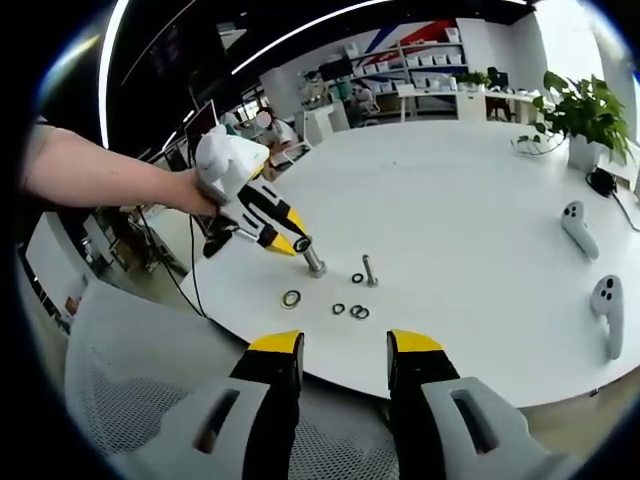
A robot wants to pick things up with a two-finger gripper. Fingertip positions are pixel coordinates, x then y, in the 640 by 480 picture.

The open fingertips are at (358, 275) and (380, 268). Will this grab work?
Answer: Yes

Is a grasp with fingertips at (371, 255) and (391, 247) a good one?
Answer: No

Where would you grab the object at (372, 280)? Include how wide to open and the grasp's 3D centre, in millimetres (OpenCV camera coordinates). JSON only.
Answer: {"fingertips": [[352, 277], [386, 265]], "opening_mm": 52, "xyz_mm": [48, 44, 298]}

